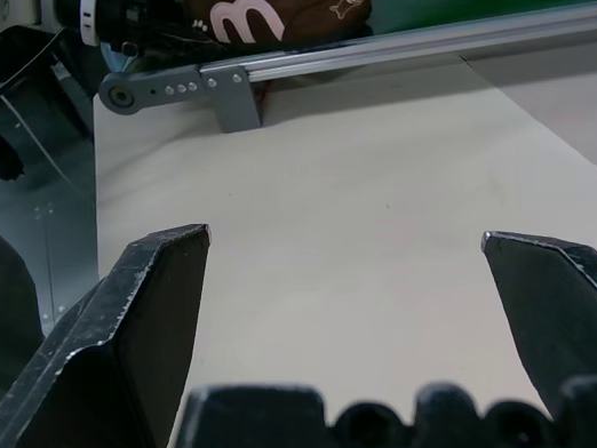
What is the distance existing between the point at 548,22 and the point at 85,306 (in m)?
0.413

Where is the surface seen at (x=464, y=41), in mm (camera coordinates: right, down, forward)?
(139, -152, 369)

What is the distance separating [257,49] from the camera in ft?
1.304

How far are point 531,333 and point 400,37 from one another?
1.111 feet

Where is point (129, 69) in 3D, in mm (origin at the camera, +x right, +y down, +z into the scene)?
(-154, -142, 416)

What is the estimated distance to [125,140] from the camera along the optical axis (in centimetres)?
48.1

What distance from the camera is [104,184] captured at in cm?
43.5

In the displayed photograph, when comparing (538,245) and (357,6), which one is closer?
(538,245)

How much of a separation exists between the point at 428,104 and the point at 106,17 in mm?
304

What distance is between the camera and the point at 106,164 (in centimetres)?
45.8

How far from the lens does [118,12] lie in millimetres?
394

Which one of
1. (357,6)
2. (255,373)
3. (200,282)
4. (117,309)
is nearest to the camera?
(117,309)

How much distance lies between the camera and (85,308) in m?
0.066

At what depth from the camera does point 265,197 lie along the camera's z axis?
38.6 centimetres

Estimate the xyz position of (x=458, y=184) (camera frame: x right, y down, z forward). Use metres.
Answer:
(0.129, -0.032, 0.360)

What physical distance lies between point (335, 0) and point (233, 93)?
119 millimetres

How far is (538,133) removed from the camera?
388 mm

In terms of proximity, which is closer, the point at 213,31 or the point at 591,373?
the point at 591,373

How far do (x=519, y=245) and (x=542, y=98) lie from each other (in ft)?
1.317

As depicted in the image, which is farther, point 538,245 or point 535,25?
point 535,25

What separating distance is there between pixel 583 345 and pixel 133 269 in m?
0.071

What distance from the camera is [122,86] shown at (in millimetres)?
396

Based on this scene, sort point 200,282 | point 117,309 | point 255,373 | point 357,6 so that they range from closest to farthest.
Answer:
point 117,309 < point 200,282 < point 255,373 < point 357,6
